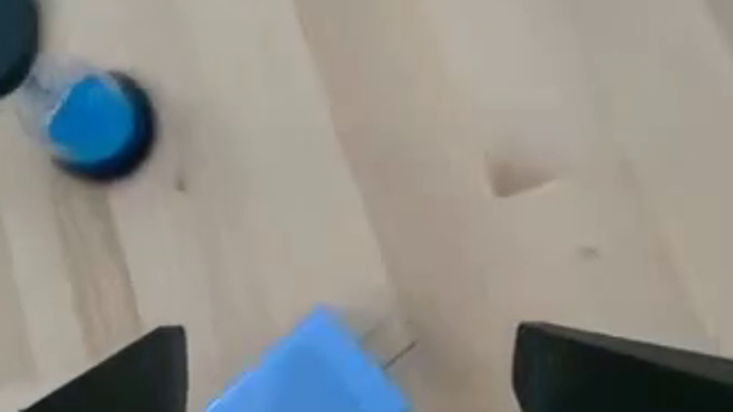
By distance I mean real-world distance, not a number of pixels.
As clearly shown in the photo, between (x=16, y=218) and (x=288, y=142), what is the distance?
0.116m

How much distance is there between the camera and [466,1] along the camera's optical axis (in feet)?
0.932

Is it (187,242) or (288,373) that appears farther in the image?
(187,242)

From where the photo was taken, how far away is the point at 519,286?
0.261m

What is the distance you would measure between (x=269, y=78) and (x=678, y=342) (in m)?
0.176

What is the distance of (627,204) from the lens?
0.869 ft

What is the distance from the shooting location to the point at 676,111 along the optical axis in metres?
0.271

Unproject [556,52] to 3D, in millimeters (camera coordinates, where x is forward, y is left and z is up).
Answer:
(278, -70, 57)

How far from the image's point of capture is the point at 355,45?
28.3 cm

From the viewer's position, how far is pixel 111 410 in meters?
0.073

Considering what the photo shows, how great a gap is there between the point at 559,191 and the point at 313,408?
0.387 ft

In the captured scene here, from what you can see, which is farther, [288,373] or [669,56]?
[669,56]

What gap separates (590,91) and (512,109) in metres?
0.028

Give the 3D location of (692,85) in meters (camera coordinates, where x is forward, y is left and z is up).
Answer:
(0.272, -0.116, 0.043)

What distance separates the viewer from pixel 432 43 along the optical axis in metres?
0.282

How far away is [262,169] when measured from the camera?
276mm

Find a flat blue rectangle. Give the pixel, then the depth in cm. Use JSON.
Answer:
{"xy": [306, 408], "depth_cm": 22.4}

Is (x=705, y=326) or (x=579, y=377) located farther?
(x=705, y=326)
